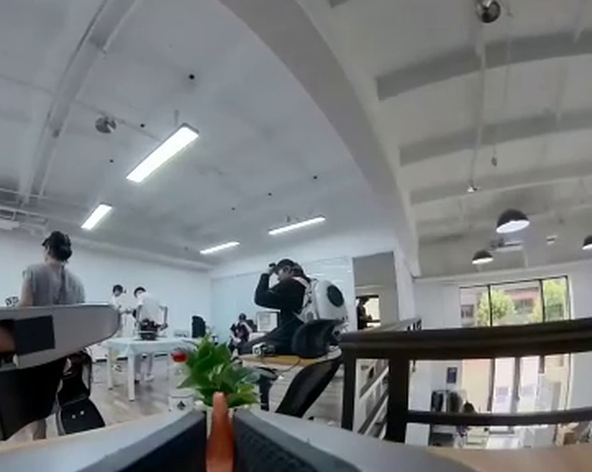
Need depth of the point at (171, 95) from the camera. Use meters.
The depth is 2.652 m.
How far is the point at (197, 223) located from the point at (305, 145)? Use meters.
I'd say 3.637 m.
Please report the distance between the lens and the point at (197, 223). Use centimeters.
It's roughly 621.4 cm from the lens.
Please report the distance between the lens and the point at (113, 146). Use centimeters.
Depth: 308.9 cm.
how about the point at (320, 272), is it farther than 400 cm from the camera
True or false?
true
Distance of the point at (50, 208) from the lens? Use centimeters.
It's roughly 353.2 cm from the lens.
